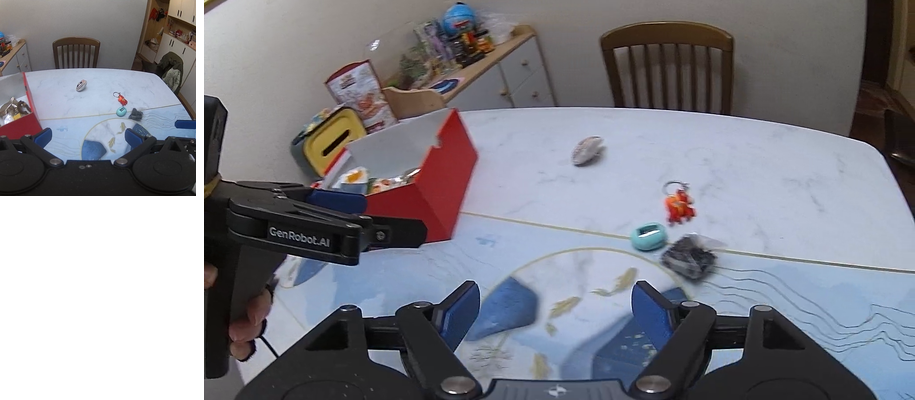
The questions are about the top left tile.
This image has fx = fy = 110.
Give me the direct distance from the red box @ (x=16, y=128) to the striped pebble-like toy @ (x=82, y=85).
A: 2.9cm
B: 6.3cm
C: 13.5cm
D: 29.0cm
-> D
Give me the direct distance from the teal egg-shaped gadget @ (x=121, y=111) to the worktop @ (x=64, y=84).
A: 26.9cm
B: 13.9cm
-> A
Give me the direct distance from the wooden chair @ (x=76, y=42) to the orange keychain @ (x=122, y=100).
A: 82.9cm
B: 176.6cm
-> A
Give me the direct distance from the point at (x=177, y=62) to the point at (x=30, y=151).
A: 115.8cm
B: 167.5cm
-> B
